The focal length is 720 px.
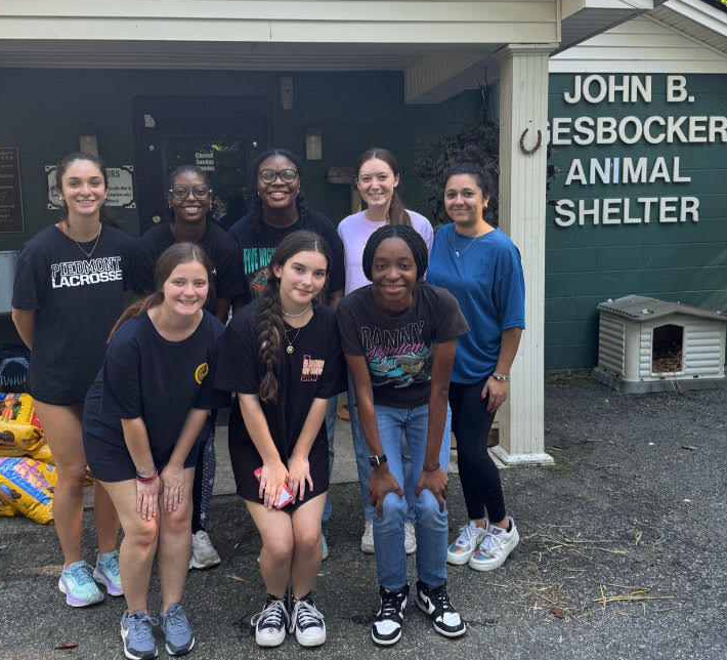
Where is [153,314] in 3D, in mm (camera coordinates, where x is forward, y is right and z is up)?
(2681, -787, 59)

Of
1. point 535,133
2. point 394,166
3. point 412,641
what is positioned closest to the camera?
point 412,641

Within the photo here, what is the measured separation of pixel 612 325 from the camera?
682 cm

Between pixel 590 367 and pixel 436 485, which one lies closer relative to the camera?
pixel 436 485

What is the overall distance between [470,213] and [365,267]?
2.15 ft

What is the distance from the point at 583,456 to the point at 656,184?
136 inches

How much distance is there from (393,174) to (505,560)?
1876mm

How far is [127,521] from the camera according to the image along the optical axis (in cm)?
267

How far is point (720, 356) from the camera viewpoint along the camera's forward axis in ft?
21.7

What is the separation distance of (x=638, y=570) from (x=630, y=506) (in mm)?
761

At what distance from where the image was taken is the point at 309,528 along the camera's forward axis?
2.71m

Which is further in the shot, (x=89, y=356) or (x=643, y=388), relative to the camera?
(x=643, y=388)

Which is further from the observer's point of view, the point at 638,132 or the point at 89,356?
the point at 638,132

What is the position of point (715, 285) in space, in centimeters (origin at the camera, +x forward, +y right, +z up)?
(738, 356, 45)

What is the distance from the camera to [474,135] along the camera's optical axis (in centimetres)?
530

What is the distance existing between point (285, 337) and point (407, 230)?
0.63 metres

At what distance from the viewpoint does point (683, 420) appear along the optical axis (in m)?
5.72

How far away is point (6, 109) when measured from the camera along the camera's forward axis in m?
5.91

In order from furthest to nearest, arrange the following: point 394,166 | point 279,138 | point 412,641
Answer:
point 279,138, point 394,166, point 412,641

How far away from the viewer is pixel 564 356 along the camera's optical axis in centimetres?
723

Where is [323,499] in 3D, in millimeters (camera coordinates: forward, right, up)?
(2842, -159, -666)

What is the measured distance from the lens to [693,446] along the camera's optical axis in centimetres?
513

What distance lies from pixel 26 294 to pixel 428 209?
4312 millimetres
